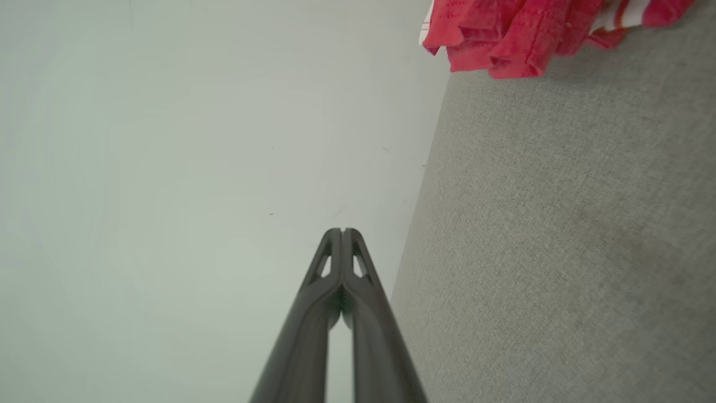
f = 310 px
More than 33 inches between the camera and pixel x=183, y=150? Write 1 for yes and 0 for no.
0
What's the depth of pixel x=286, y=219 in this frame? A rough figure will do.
~15 inches
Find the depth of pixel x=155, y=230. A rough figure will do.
~15 inches
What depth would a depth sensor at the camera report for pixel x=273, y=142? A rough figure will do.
~14 inches
